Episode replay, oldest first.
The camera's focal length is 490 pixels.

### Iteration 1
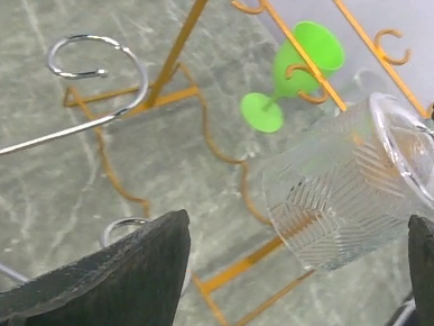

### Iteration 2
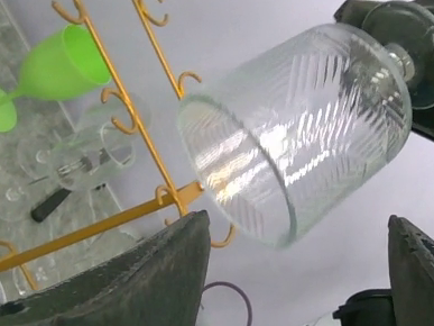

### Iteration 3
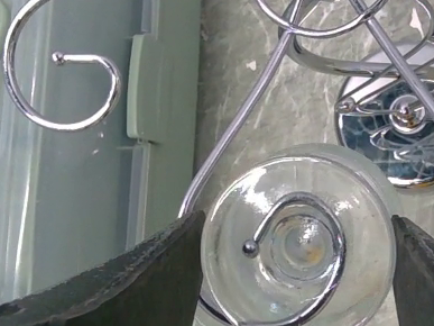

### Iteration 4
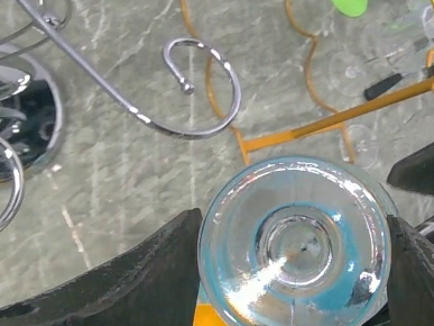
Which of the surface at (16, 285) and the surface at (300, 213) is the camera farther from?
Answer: surface at (16, 285)
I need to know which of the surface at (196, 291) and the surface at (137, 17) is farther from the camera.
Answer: surface at (137, 17)
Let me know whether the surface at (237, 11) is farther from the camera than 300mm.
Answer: yes
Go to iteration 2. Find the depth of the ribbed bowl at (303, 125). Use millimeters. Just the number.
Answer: 155
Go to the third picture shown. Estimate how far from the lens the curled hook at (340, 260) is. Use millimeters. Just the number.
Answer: 137
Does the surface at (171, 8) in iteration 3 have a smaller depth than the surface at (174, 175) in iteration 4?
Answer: yes
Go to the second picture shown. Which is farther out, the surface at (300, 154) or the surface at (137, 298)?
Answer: surface at (300, 154)
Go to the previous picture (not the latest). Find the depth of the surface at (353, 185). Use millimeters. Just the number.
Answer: 136
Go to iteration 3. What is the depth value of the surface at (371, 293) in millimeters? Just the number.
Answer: 135
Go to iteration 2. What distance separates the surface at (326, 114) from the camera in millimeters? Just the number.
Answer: 159
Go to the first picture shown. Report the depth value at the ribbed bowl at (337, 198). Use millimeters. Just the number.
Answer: 210
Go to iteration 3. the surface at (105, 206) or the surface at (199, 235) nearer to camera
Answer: surface at (199, 235)
